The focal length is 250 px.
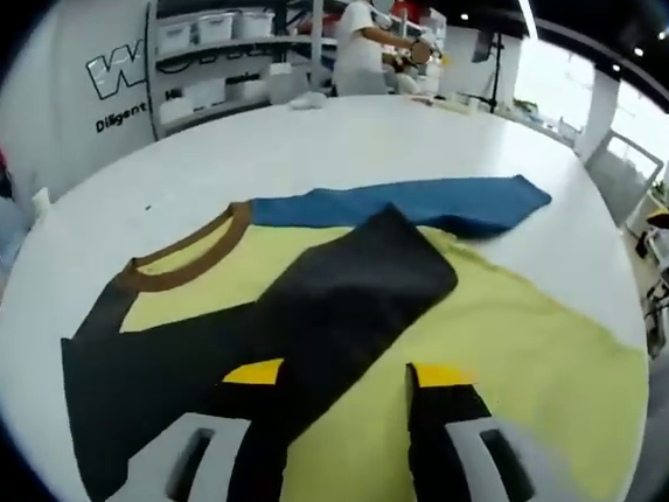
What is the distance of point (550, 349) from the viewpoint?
110 millimetres

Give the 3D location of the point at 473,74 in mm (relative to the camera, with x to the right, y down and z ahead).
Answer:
(2559, -3398, 3253)

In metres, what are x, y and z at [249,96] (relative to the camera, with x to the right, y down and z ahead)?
(-0.759, -1.326, 1.748)

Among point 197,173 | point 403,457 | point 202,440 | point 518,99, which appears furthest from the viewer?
point 518,99

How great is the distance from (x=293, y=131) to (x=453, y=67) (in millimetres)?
5031

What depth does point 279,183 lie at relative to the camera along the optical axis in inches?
11.29

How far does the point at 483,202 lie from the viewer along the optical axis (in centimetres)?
25.5

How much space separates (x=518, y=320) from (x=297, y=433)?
156 mm

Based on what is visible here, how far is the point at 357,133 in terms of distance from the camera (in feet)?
1.549

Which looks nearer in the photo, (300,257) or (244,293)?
(244,293)

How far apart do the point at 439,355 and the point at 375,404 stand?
46mm

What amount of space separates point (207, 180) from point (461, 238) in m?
0.328

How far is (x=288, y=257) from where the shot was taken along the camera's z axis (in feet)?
0.600

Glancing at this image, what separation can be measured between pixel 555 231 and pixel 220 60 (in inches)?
109.50

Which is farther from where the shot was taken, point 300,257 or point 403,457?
point 300,257

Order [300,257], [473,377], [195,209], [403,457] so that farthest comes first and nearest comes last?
[195,209]
[300,257]
[473,377]
[403,457]

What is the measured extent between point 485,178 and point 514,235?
0.484ft

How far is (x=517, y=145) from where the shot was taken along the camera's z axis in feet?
1.868

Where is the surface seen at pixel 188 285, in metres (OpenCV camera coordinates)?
(-0.108, 0.025, 0.159)

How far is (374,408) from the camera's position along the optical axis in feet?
0.332

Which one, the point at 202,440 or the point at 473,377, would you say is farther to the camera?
the point at 473,377

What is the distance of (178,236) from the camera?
212mm

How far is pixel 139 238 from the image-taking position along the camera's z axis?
0.213 metres
